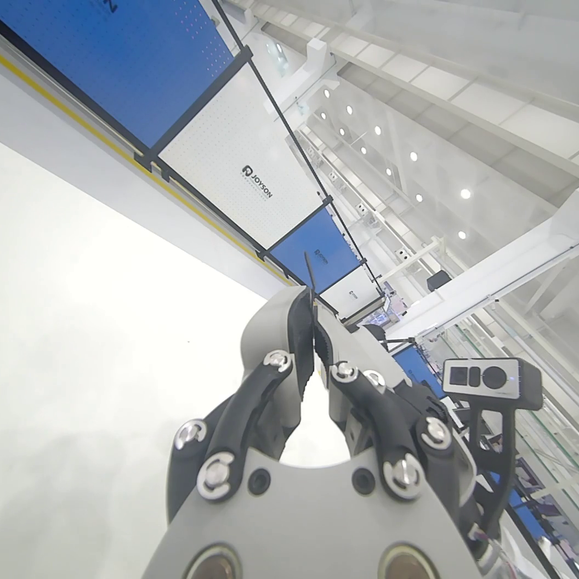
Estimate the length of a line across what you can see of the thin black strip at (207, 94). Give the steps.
Physical size ≈ 105.5 cm
Opposite edges: (141, 164), (250, 50)
Size in pixels = √((250 − 141)² + (164 − 50)²) = 158 px
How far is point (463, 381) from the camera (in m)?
0.215
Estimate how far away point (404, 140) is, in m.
4.580
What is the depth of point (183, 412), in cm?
29.0
